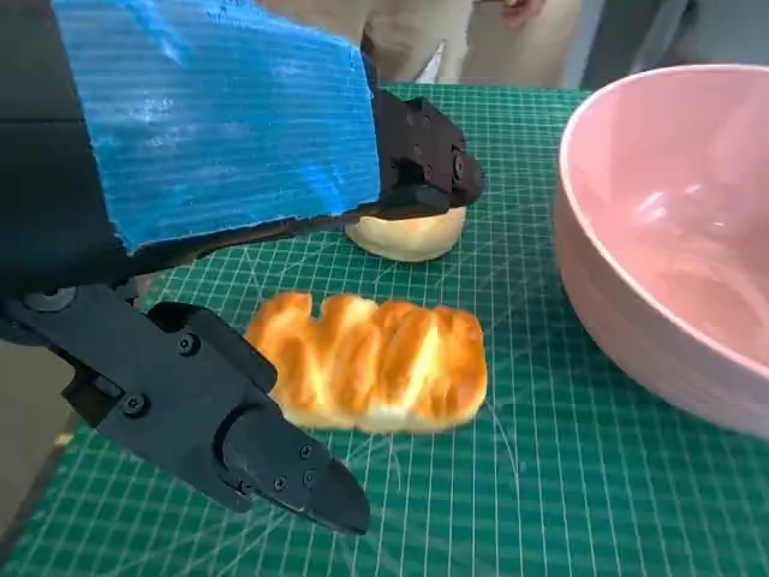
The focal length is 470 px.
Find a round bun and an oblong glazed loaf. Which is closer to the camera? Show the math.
Round bun: at (407, 235), depth ≈ 25.7 cm
Oblong glazed loaf: at (374, 364), depth ≈ 19.8 cm
Depths: 19.8 < 25.7
Closer: oblong glazed loaf
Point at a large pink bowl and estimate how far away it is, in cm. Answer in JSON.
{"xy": [673, 241], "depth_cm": 27.6}
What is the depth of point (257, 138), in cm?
6.6
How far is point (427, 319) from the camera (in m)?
0.208
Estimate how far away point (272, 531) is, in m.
0.197
